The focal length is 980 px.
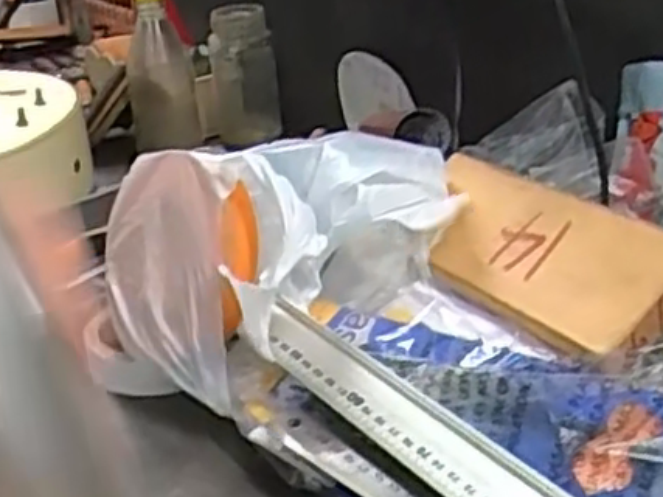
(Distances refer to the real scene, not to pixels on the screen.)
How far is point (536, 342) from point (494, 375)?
0.198ft

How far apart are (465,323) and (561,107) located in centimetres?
16.1

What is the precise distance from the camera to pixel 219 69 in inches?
39.03

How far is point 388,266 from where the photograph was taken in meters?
0.570

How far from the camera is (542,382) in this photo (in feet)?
1.467

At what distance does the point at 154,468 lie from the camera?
1.740 feet

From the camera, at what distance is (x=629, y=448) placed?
0.426 m

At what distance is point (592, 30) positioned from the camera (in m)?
0.625

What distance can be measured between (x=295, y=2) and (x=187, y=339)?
1.717 ft

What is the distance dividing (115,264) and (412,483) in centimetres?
24.7

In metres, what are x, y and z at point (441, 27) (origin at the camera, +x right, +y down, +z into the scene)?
(0.086, -0.173, 0.775)

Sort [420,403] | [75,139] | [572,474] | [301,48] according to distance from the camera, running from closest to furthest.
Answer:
[572,474]
[420,403]
[75,139]
[301,48]

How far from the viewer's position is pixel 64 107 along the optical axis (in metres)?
0.875

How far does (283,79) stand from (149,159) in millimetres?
461

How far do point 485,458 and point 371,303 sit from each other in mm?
153

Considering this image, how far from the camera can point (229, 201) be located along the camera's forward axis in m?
0.524

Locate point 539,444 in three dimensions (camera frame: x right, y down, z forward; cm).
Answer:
(9.1, 8.6, 43.4)

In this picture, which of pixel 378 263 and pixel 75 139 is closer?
pixel 378 263

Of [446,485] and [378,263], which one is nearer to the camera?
[446,485]

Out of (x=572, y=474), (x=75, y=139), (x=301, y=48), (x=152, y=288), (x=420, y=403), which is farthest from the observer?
(x=301, y=48)

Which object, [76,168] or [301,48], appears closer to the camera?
[76,168]

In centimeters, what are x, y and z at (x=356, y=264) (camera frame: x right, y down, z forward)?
(1.4, 1.0, 57.4)

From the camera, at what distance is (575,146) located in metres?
0.592
